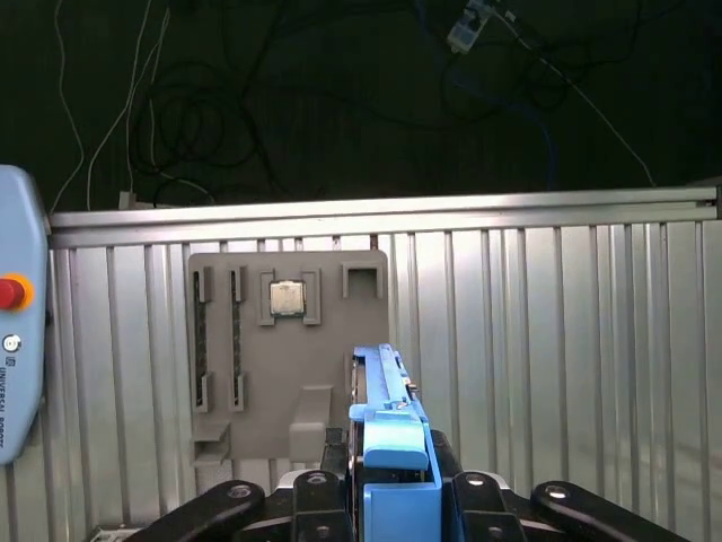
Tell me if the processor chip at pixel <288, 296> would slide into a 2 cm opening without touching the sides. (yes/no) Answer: no
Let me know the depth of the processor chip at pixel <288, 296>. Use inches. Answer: 17.9 in.
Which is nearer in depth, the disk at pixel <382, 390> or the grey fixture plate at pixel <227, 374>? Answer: That's the disk.
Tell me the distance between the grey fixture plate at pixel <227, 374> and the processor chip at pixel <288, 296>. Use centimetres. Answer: roughly 10.5 cm
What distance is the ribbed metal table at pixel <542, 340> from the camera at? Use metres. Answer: Maybe 0.487 m.
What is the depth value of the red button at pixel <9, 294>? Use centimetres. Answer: Maybe 41.4 cm.
